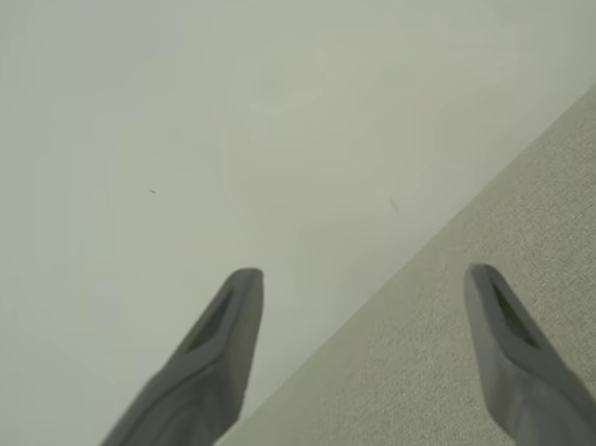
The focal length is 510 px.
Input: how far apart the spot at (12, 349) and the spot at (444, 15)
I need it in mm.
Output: 823 mm.
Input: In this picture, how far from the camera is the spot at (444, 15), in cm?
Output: 54.3 cm.
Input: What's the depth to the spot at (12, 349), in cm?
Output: 88.2 cm.
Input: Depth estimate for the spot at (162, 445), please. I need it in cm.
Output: 7.2 cm.
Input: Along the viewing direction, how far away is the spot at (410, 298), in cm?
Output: 40.3 cm.
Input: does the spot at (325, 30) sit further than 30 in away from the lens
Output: No.
